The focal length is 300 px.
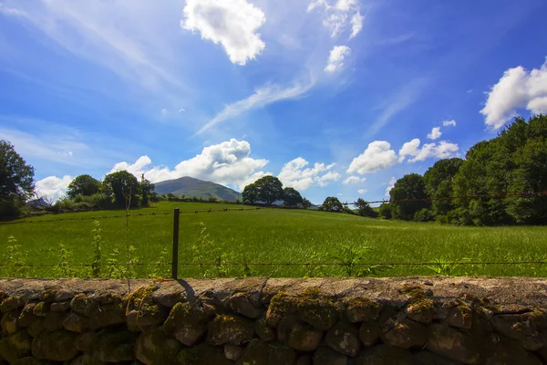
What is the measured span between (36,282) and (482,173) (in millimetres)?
57988

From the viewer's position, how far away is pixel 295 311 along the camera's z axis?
8.58 ft

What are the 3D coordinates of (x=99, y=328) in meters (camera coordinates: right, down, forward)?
(-1.79, 1.50, 3.10)

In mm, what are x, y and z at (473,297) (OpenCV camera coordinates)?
(1598, 921, 2396)

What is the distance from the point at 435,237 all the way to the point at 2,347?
13155 millimetres

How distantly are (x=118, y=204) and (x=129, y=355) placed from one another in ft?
195

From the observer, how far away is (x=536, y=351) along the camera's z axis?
2303mm

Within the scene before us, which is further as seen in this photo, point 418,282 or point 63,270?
point 63,270

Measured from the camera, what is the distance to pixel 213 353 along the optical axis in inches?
106

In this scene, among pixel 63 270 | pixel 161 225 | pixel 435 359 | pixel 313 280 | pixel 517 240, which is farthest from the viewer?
pixel 161 225

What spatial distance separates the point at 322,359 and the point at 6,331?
359cm

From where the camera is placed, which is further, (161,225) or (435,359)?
(161,225)

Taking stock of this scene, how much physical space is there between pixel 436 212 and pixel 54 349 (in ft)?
220

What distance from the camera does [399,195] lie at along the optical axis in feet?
259

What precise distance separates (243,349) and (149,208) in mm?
66504

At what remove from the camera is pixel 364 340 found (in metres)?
2.42

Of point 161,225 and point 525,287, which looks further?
point 161,225

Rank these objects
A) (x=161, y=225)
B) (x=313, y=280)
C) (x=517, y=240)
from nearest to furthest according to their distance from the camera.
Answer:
(x=313, y=280)
(x=517, y=240)
(x=161, y=225)

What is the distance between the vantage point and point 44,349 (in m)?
3.17

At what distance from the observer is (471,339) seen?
7.52ft

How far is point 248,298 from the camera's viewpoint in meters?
2.78

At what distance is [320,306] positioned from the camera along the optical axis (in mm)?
2551

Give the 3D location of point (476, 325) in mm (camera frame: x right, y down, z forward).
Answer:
(1567, 1102, 2318)
